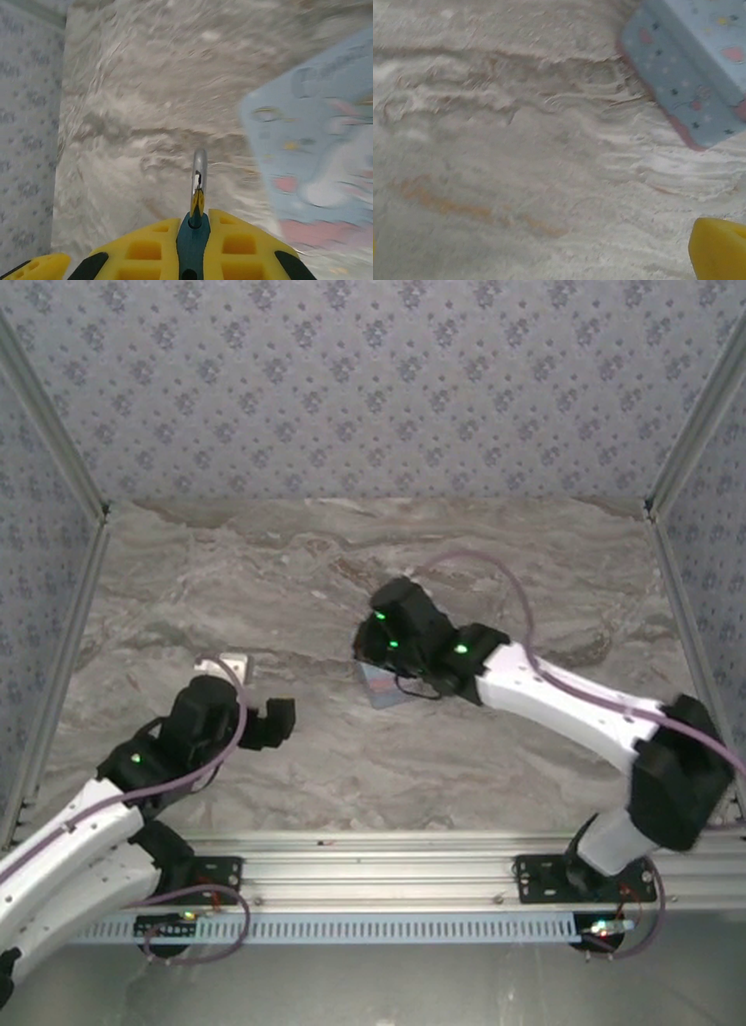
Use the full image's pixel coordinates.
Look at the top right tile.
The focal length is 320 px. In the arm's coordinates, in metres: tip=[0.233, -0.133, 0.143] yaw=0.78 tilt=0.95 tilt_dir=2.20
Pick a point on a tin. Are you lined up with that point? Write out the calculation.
Tin: at (720, 48)
Where the gripper would land if lowered straight down: (486, 260)
Error right in the picture ≈ 0.143 m
Error up in the picture ≈ 0.127 m
Picture right, in the arm's axes = (cos(yaw), sin(yaw)) = (cos(0.78), sin(0.78)) = (0.711, 0.703)
Picture up, in the arm's axes = (-sin(yaw), cos(yaw)) = (-0.703, 0.711)
Move = error right × picture right + error up × picture up = 0.143 × (0.711, 0.703) + 0.127 × (-0.703, 0.711) = (0.012, 0.191) m
Goal = tip + move = (0.233, -0.133) + (0.012, 0.191) = (0.245, 0.058) m
Length of the move = √(0.012² + 0.191²) = 0.191 m
Lined up (within 0.02 m)? 0.191 ≥ 0.02, so no
